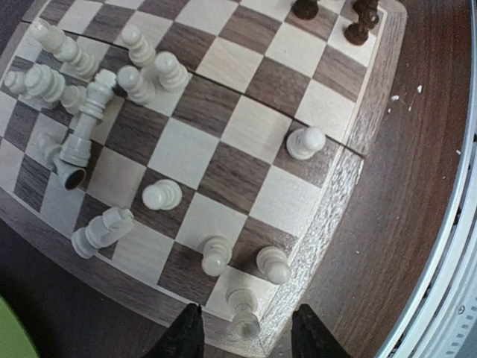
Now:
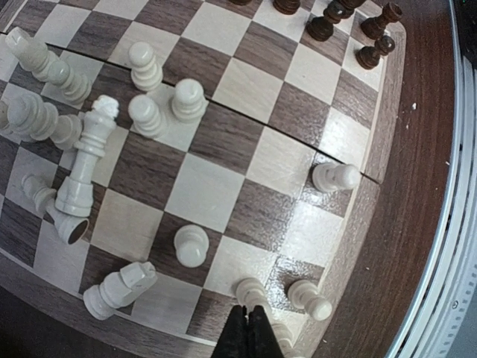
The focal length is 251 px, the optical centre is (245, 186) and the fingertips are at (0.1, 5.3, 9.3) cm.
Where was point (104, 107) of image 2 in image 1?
[104, 79]
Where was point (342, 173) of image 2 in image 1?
[305, 134]
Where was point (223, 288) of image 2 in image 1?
[193, 243]
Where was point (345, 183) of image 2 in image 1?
[309, 145]
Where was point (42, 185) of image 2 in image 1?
[52, 142]
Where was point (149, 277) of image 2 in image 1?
[125, 221]
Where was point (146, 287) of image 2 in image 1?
[123, 231]
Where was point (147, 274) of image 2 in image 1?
[124, 218]
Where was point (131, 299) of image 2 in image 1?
[109, 241]
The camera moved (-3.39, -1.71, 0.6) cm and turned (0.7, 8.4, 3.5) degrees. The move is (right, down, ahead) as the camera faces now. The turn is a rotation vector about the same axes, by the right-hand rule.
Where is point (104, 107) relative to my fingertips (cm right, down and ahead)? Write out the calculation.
Match in image 1: (104, 79)
Lens distortion: too large to triangulate
Depth by eye ≈ 9.7 cm
Right of the camera ≈ -6.3 cm
Down from the camera ≈ -3.5 cm
Offset = (right, down, depth) - fingertips = (-6.3, -3.5, 9.7) - (0.1, 5.3, 9.3) = (-6.4, -8.8, 0.4) cm
Between the fingers? no
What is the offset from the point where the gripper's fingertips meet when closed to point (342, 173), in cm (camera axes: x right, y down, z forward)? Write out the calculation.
Match in image 1: (305, 134)
Lens distortion: small
With the camera's turn undone = (305, 134) rotated by (-0.7, -8.4, -3.5) degrees = (264, 136)
Parallax in x = 264 - 342 = -78 px
Pixels from centre = 264 - 245 = 19 px
Depth = (focal length · move right - pixels from centre · move ahead) / parallax = (251 · (-3.39) - 19 · 0.6) / (-78) = (-850.89 - 11.4) / (-78) = -862.29 / (-78) = 11.1 cm
Right of the camera ≈ 4.5 cm
Down from the camera ≈ -0.6 cm
Offset = (right, down, depth) - fingertips = (4.5, -0.6, 11.1) - (0.1, 5.3, 9.3) = (4.4, -5.9, 1.8) cm
Between the fingers? no
